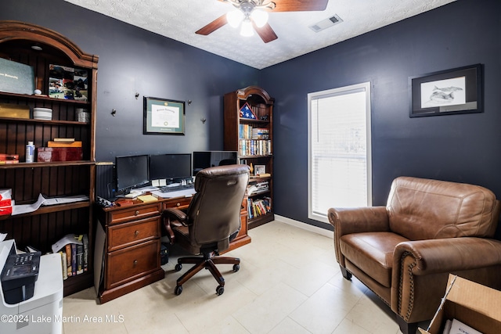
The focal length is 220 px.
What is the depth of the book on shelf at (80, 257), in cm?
200.6
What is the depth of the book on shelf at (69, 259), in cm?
194.7
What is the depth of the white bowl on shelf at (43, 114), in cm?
183.8
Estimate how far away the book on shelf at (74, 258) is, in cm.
197.4
